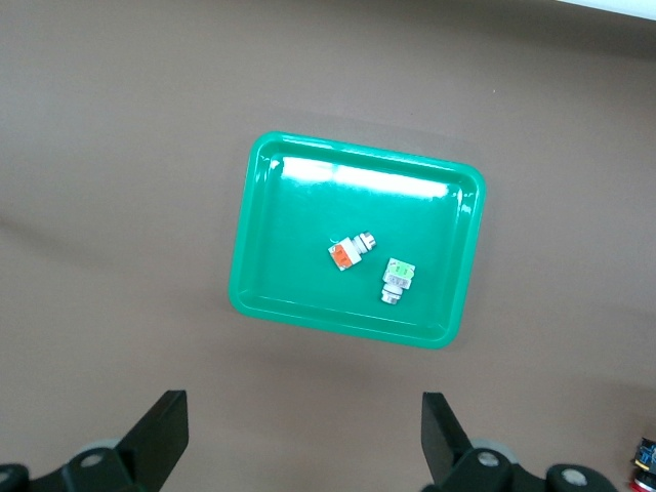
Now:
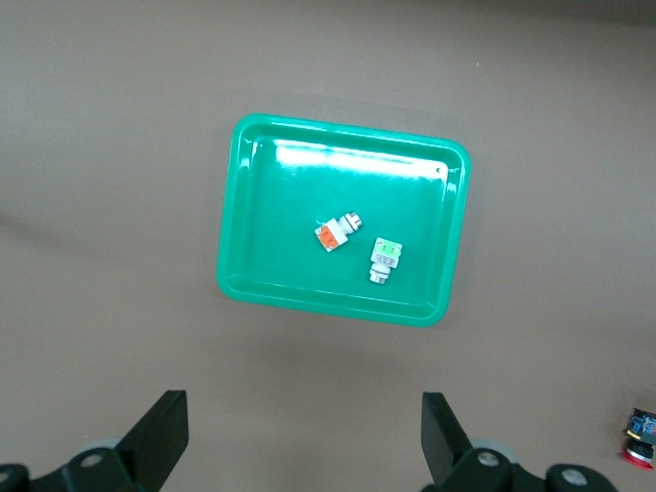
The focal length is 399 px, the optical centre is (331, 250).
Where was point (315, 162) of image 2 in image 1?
[331, 181]
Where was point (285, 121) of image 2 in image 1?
[303, 140]
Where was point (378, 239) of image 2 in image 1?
[392, 259]
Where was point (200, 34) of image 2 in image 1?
[222, 51]
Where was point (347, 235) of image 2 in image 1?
[361, 254]
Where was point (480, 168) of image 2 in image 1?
[494, 193]
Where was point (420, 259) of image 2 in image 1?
[432, 281]
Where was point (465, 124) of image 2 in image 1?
[481, 149]
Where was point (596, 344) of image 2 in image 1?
[604, 372]
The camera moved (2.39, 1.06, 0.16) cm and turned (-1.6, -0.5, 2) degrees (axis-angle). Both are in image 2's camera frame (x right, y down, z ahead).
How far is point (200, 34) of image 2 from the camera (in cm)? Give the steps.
Match in image 1: (222, 51)
Lens distortion: small
With the camera's turn undone = (222, 51) rotated by (1.6, 0.5, -2) degrees = (217, 41)
Disparity in x = 217 − 200 = 17 px
Pixels from centre = 217 − 331 = -114 px
Depth = (focal length × move right − pixels from centre × move ahead) ÷ disparity = (399 × 2.39 − (-114) × 0.16) ÷ 17 = (953.61 − (-18.24)) ÷ 17 = 971.85 ÷ 17 = 57.2 cm
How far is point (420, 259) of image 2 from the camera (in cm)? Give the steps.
Match in image 1: (432, 281)
Lens distortion: small
With the camera's turn undone = (432, 281) rotated by (1.6, 0.5, -2) degrees = (436, 266)
Disparity in x = 436 − 420 = 16 px
Pixels from centre = 436 − 331 = 105 px
Depth = (focal length × move right − pixels from centre × move ahead) ÷ disparity = (399 × 2.39 − 105 × 0.16) ÷ 16 = (953.61 − 16.8) ÷ 16 = 936.81 ÷ 16 = 58.6 cm
